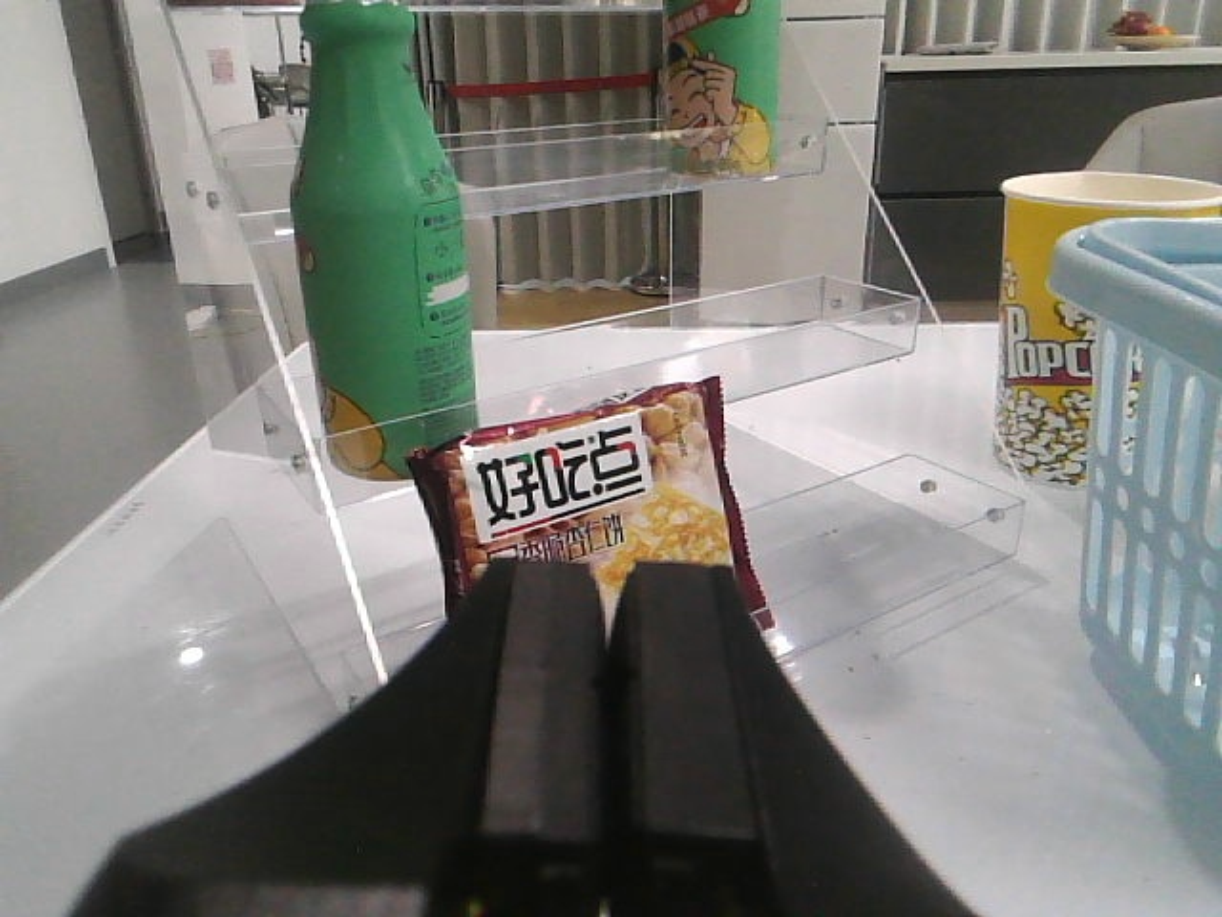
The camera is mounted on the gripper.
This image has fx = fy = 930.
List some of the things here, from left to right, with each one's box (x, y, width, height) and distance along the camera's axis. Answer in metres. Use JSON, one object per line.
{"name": "green bottle", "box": [290, 0, 185, 480], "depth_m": 0.350}
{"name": "brown snack packet", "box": [409, 376, 364, 253], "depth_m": 0.380}
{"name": "green bottle", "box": [664, 0, 119, 174], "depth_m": 0.516}
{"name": "yellow popcorn bucket", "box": [995, 172, 227, 315], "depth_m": 0.570}
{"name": "light blue plastic basket", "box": [1050, 218, 172, 546], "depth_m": 0.362}

